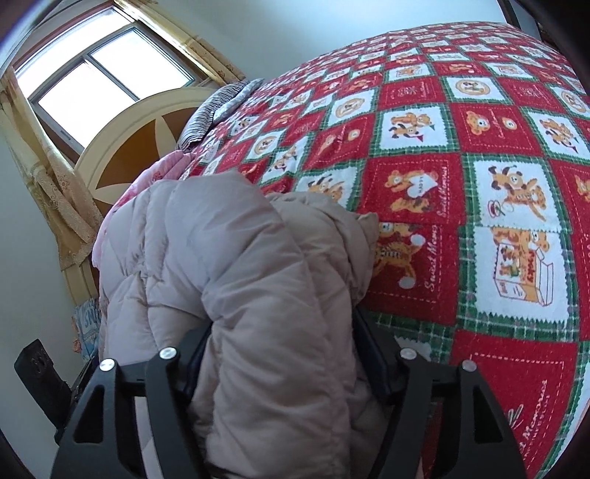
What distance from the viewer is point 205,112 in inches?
41.64

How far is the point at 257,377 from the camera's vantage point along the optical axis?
0.061 m

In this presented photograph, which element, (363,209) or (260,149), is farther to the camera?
(260,149)

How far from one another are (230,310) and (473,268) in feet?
0.449

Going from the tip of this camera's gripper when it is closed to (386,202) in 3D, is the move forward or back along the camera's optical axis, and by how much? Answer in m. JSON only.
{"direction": "forward", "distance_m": 0.041}

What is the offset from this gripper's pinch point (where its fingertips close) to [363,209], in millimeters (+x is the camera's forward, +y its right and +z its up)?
(52, 62, 72)

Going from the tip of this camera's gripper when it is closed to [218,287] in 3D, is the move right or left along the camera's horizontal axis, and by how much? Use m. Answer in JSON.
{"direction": "left", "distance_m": 0.028}

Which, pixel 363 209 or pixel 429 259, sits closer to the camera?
pixel 429 259

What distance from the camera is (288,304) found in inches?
2.88

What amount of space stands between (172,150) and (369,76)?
51.54 inches

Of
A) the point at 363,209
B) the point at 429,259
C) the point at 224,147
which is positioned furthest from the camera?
the point at 224,147

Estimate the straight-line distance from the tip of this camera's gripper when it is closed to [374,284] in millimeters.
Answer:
60

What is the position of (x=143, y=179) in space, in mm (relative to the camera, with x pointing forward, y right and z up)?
(693, -543, 270)

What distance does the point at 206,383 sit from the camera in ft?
0.215

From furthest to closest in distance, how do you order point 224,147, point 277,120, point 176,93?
point 176,93
point 224,147
point 277,120

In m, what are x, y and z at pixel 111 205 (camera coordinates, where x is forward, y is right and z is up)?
(0.962, -0.993, 0.258)

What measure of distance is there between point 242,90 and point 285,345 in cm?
151.7

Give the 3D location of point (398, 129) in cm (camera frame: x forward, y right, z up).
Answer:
(20.1, 12.2, 13.5)

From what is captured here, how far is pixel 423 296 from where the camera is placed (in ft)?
0.384

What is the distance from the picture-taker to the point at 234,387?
6.0 cm

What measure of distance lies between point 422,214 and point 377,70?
40.3 centimetres

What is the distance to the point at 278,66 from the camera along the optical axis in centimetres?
166.2

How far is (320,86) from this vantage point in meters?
0.456

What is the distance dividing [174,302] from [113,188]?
4.326 feet

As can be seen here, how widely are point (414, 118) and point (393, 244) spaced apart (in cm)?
16.8

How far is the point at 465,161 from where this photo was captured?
0.136m

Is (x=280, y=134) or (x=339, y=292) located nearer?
(x=339, y=292)
